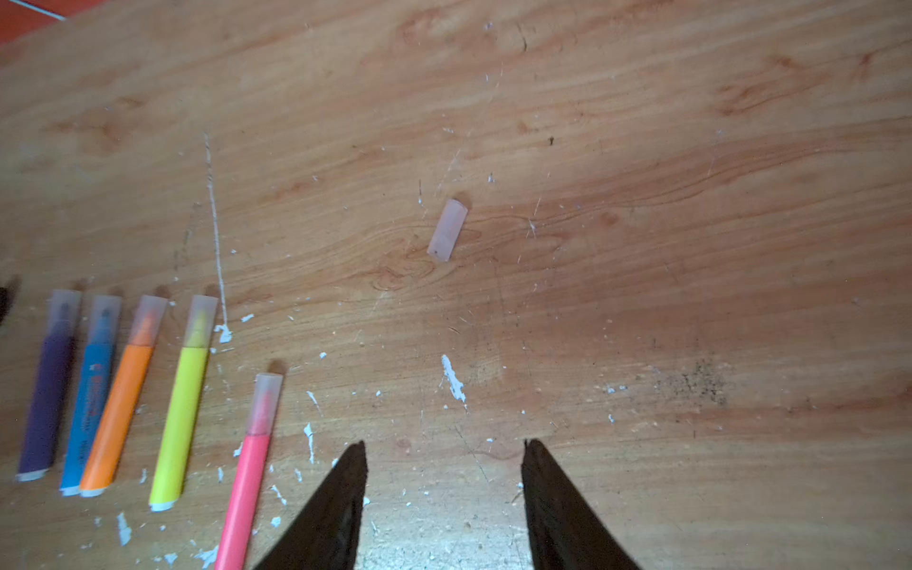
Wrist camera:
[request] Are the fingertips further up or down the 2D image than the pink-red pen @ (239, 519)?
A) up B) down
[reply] A) up
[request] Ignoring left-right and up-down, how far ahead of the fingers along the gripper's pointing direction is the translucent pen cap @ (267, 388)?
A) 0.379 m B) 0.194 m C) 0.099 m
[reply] C) 0.099 m
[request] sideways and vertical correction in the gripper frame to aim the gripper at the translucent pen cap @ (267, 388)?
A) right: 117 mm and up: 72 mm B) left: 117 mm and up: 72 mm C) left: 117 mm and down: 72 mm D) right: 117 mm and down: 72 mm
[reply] C) left: 117 mm and down: 72 mm
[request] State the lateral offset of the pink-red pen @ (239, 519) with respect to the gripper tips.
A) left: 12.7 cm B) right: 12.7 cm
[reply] A) left: 12.7 cm
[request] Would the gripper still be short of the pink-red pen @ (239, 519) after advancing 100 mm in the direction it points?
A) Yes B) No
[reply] B) No
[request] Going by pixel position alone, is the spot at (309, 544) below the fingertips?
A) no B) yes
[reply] B) yes
